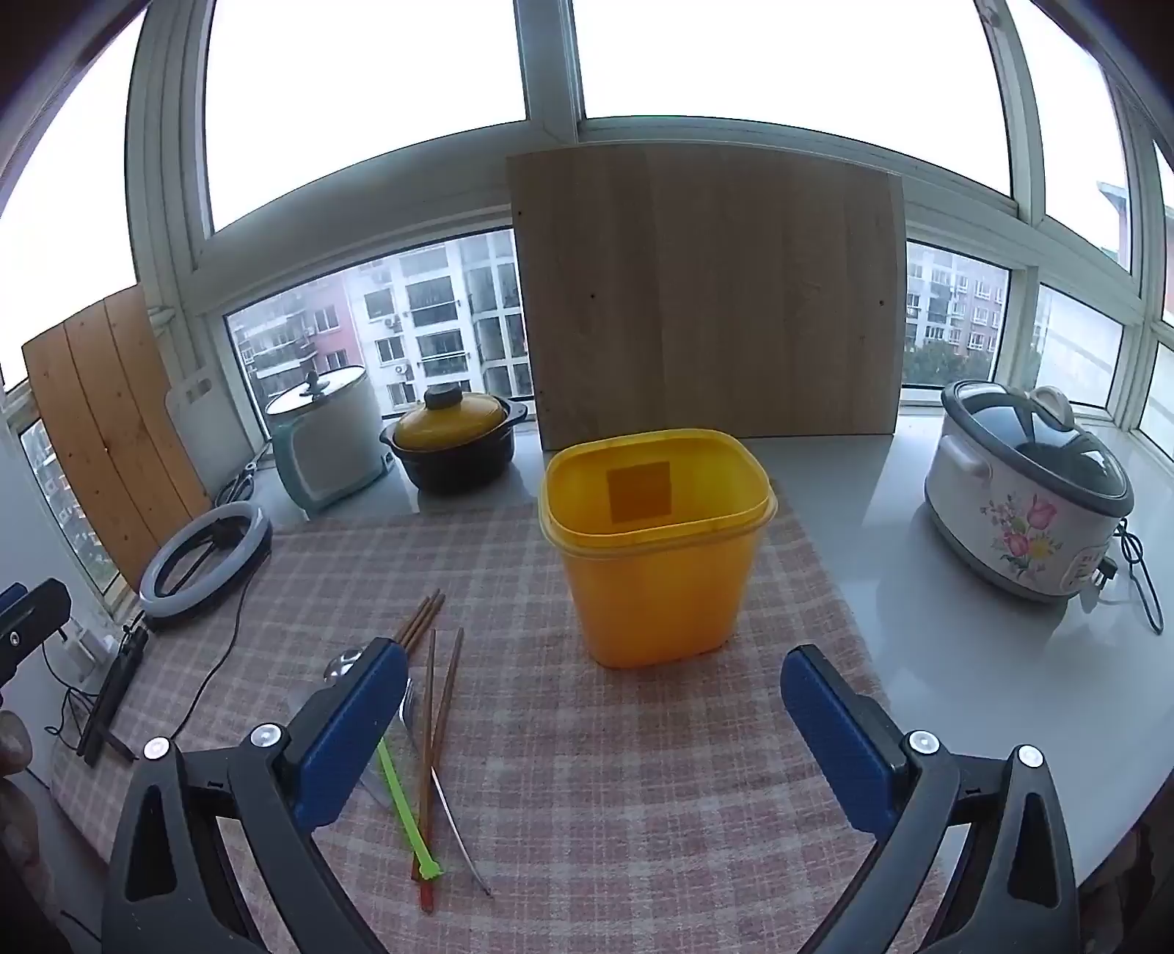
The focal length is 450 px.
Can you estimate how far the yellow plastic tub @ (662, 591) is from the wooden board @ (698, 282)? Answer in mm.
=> 426 mm.
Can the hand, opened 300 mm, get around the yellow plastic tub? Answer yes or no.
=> Yes.
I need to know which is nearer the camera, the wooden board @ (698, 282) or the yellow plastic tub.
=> The yellow plastic tub.
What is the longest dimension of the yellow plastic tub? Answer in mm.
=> 173 mm.
